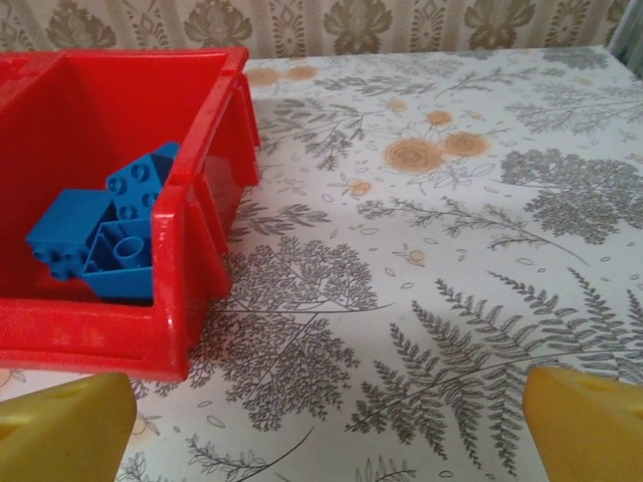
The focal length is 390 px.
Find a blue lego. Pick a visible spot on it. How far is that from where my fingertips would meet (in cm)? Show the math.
Where the fingertips would meet: at (329, 390), depth ~ 9.3 cm
Blue lego: at (61, 238), depth ~ 19.2 cm
Forward = object depth - fingertip depth = 19.2 - 9.3 = 9.9 cm
Right of the fingertips ~ -13.1 cm
Down from the fingertips ~ -3.7 cm
Total distance = sqrt(forward**2 + right**2 + down**2) = sqrt(9.9**2 + (-13.1)**2 + (-3.7)**2) = 16.8 cm
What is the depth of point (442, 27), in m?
0.394
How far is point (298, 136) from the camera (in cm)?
30.4
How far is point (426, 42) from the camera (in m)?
0.406
